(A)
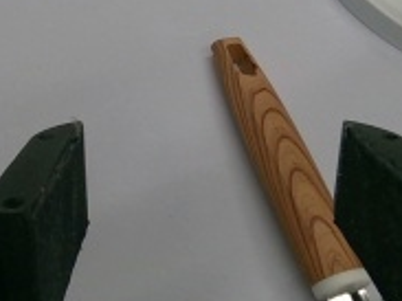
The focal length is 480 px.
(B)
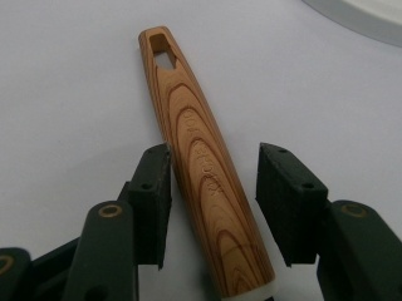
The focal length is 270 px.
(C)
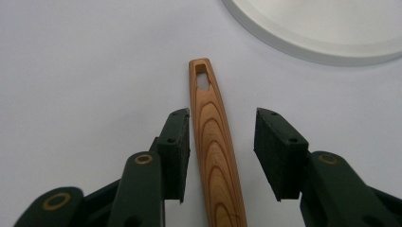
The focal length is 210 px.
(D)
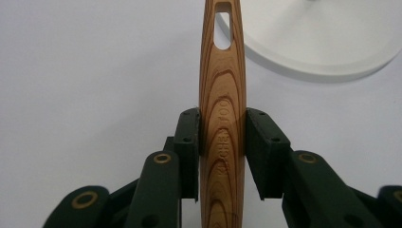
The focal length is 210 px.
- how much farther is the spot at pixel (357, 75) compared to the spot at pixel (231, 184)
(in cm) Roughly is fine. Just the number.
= 10
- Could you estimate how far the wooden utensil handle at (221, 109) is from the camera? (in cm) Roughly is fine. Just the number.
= 9
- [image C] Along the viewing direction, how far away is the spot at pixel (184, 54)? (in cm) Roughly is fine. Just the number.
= 16
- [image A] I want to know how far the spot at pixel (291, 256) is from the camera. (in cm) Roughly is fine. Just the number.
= 18
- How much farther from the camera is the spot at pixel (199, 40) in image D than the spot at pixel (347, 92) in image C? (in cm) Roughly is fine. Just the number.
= 6
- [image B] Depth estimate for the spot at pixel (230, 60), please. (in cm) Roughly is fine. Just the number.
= 14
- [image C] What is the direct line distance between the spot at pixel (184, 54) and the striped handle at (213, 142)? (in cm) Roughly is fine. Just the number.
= 8
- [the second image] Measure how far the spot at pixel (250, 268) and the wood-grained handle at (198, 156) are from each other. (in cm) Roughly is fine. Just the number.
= 4
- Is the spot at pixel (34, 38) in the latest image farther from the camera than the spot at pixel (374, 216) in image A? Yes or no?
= Yes.
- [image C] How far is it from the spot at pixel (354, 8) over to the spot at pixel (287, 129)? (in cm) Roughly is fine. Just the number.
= 16
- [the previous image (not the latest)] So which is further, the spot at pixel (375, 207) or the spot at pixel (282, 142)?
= spot at pixel (282, 142)
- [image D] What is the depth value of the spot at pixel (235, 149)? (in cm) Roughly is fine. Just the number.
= 10
